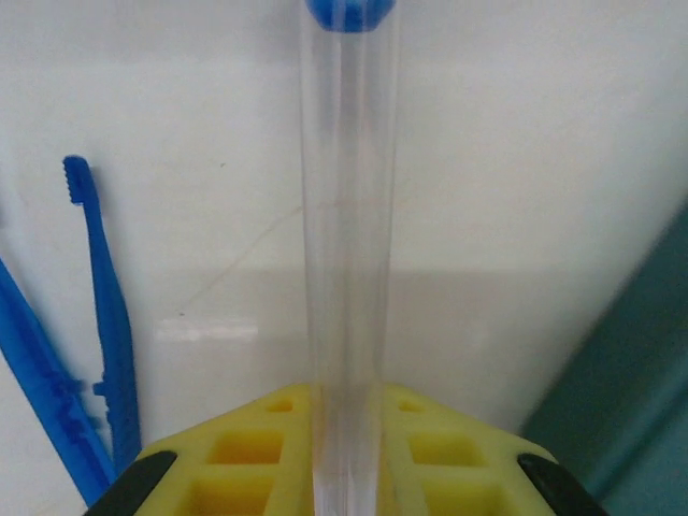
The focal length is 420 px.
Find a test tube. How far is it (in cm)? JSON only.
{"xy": [349, 37], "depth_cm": 7.6}
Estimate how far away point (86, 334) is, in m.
0.098
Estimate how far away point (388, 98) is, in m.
0.080
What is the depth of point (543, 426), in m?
0.092
